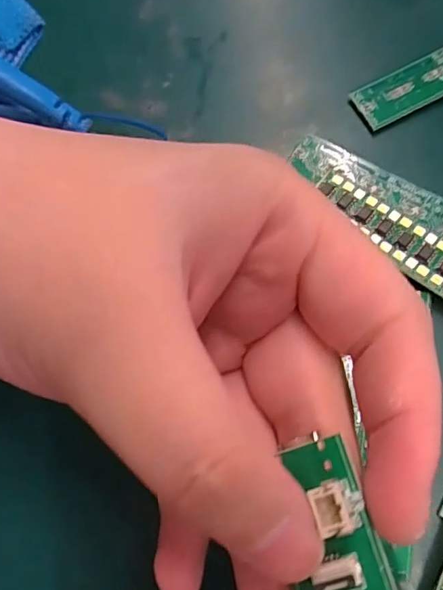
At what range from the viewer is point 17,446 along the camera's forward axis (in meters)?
0.138

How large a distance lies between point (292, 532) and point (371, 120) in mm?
149

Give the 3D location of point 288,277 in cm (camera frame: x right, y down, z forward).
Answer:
(1.3, -0.3, 9.8)

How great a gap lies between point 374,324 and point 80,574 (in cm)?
10.7

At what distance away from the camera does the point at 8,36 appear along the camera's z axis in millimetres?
122

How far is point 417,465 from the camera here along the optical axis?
0.085 meters

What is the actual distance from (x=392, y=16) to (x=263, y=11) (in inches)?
1.97

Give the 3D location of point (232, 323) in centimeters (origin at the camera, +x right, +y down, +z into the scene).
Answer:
(0.2, 0.6, 10.6)

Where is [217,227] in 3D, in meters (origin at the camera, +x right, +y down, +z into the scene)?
(0.000, -0.012, 0.094)

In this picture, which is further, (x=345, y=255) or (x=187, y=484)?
(x=345, y=255)

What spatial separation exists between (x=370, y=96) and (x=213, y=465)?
0.158m

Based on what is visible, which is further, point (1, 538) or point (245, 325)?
point (1, 538)

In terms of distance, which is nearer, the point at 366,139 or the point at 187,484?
the point at 187,484

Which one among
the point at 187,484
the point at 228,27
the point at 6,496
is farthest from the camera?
the point at 228,27

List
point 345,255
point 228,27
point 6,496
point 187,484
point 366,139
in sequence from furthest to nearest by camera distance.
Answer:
1. point 228,27
2. point 366,139
3. point 6,496
4. point 345,255
5. point 187,484

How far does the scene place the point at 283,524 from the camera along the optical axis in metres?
0.082

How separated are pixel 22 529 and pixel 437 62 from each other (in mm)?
203

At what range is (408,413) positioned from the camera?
8.7 cm

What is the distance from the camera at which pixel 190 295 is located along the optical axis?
0.313 ft

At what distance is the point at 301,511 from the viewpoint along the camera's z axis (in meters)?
0.083

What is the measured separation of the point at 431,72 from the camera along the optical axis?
189mm

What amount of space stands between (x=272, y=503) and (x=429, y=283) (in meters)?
0.100

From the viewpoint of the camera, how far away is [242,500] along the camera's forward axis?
78 millimetres
